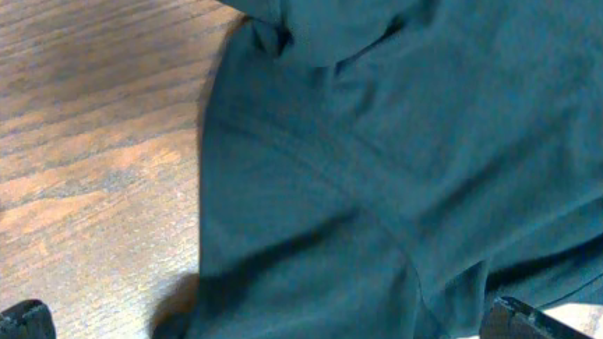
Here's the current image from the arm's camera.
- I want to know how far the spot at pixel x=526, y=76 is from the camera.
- Approx. 12 in
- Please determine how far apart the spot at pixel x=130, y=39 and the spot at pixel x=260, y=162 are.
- Approx. 4 in
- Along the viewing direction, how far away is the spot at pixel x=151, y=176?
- Approx. 10 in
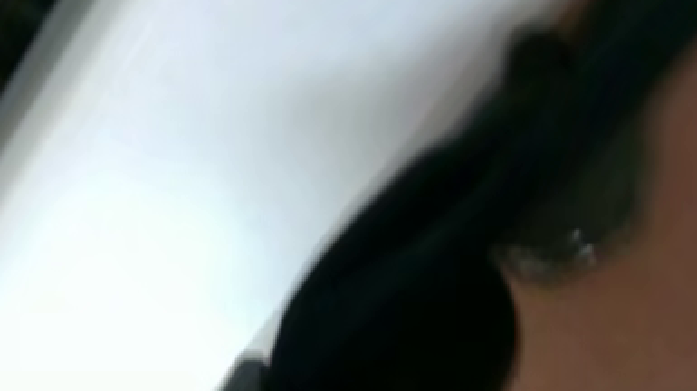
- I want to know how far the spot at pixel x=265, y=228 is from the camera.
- Approx. 24 in
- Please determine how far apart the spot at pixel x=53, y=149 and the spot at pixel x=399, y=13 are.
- Approx. 13 in
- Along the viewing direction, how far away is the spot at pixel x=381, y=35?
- Approx. 22 in
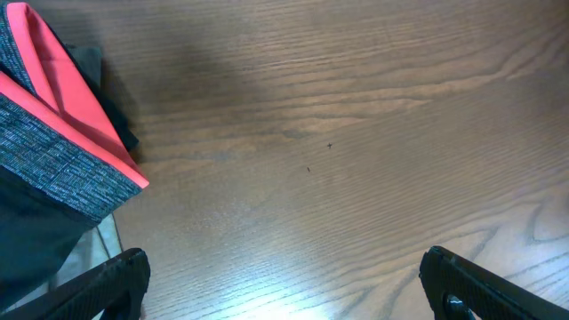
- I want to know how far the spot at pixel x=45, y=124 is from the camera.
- Approx. 7 in
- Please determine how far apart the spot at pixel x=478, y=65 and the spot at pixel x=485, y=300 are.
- Approx. 18 in
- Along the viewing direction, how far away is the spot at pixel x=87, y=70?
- Approx. 11 in
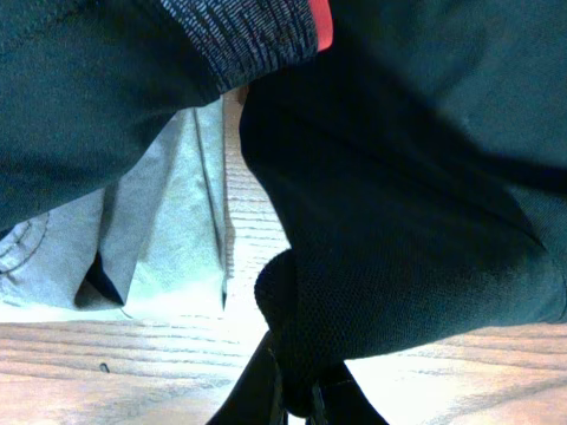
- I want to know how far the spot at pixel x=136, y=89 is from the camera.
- Approx. 4 in
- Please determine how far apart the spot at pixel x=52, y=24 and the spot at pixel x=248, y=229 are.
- Approx. 5 in
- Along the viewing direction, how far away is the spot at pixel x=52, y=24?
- Approx. 4 in
